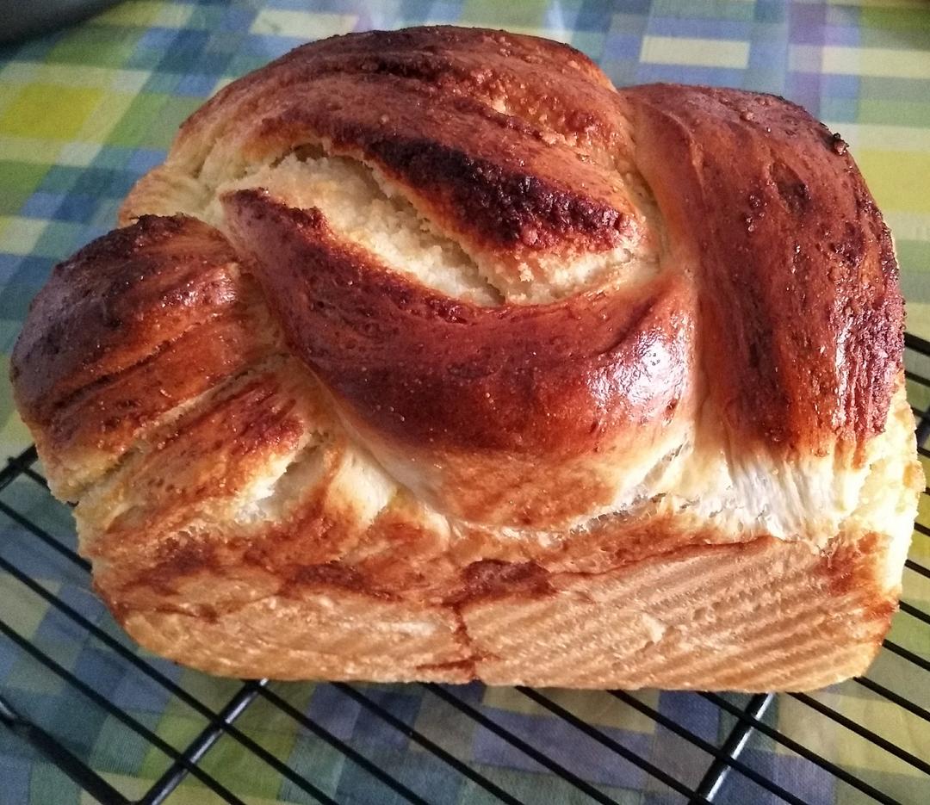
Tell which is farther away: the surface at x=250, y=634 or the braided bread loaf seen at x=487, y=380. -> surface at x=250, y=634
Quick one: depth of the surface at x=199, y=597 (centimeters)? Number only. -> 41.8
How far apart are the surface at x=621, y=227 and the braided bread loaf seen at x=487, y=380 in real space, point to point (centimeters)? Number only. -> 5.6
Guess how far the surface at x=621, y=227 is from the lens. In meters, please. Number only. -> 0.383
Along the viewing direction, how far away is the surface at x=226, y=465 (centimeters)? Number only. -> 38.1
